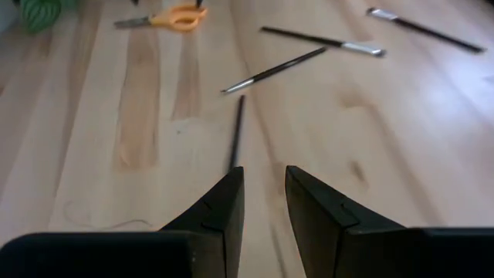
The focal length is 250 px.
Does the extended centerline of the gripper come within 1.4 cm of the thin dark brush at x=237, y=132?
(A) No
(B) Yes
A
How far in front of the end effector tip, along its axis, is the thin dark brush at x=237, y=132?
(A) 13 cm
(B) 6 cm
A
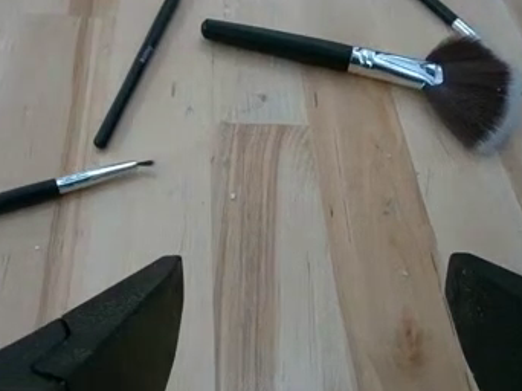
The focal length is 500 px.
How far in front of the end effector tip, along its axis, is the fluffy black brush at x=473, y=84?
(A) 13 cm
(B) 29 cm
A
